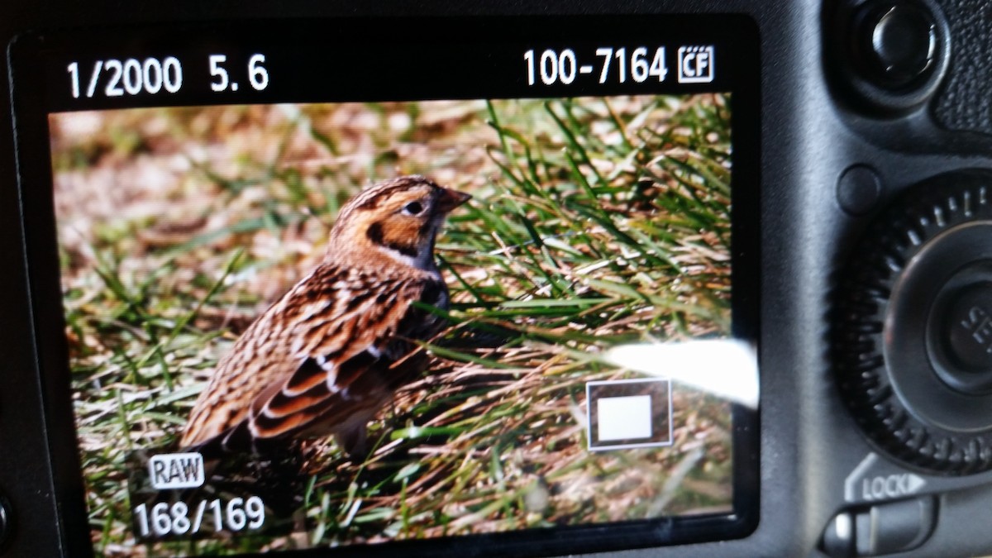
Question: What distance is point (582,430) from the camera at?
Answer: about 0.125m

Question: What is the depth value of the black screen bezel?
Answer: about 0.120m

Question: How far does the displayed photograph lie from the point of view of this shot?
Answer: about 0.124m

